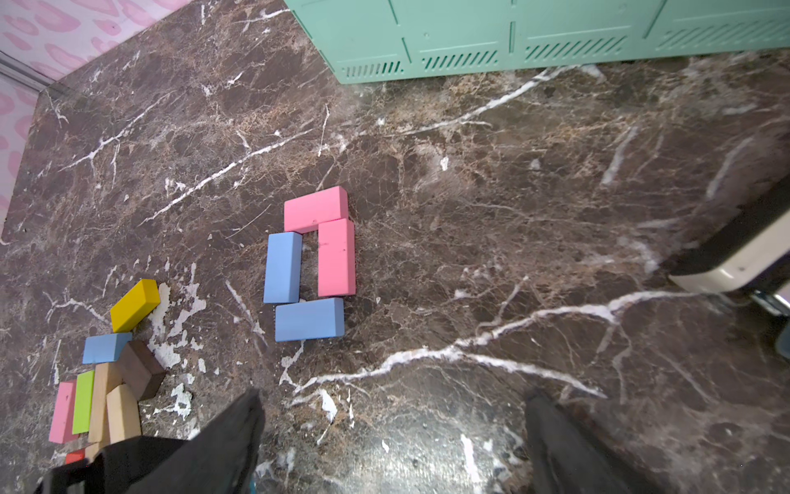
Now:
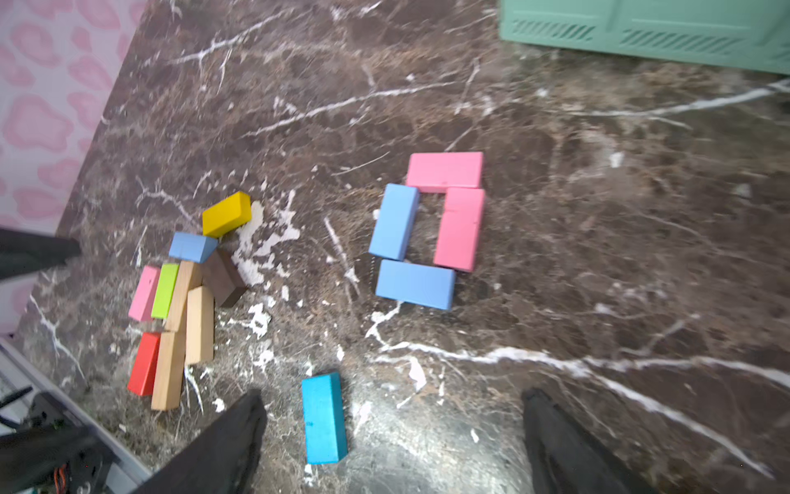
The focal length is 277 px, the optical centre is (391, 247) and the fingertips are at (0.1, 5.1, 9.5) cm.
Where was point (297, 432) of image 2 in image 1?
out of view
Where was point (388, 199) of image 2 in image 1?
[271, 248]
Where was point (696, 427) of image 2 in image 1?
[546, 374]
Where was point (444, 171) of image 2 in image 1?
[312, 210]
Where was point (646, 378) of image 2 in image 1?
[503, 343]
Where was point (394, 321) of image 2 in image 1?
[301, 361]
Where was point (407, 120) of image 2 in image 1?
[281, 172]
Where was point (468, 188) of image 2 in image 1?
[334, 220]
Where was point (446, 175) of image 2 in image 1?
[315, 213]
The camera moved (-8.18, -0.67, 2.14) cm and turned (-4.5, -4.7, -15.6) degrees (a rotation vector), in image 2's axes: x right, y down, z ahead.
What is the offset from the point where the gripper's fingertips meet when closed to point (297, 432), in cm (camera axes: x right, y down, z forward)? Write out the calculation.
Same point in image 1: out of view, so can't triangulate
Depth: about 24.8 cm
Right of the camera: about -8.5 cm
Down from the camera: about 15.5 cm
Offset = (right, down, depth) - fingertips = (-8.5, 15.5, 24.8) - (0.1, 5.1, 9.5) = (-8.6, 10.4, 15.3) cm
Would closing now pinch that exact spot? no
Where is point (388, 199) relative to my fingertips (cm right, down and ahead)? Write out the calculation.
Same point in image 1: (271, 248)
Lens distortion: small
With the camera's turn undone = (271, 248) rotated by (4.5, 4.7, 15.6) degrees = (303, 198)
Parallax in x = 303 - 388 = -85 px
Pixels from centre = 303 - 391 = -88 px
Depth = (focal length * move right - pixels from centre * move ahead) / parallax = (277 * (-8.18) - (-88) * 2.14) / (-85) = (-2265.86 - (-188.32)) / (-85) = -2077.54 / (-85) = 24.4 cm
Right of the camera: about -0.3 cm
Down from the camera: about -4.0 cm
Offset = (right, down, depth) - fingertips = (-0.3, -4.0, 24.4) - (0.1, 5.1, 9.5) = (-0.4, -9.1, 14.9) cm
Would closing now pinch that exact spot? no
